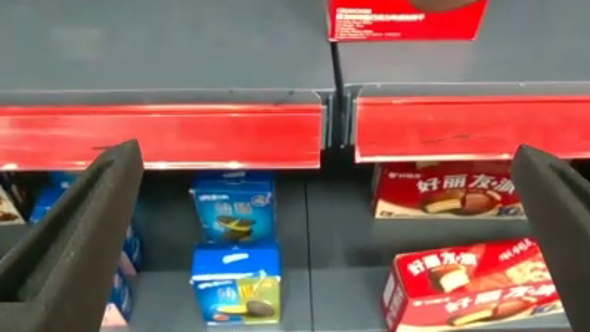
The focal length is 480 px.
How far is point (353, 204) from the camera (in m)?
0.772
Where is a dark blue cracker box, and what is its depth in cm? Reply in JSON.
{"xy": [236, 269], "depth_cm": 55.3}
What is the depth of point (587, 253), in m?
0.093
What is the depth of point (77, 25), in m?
0.335
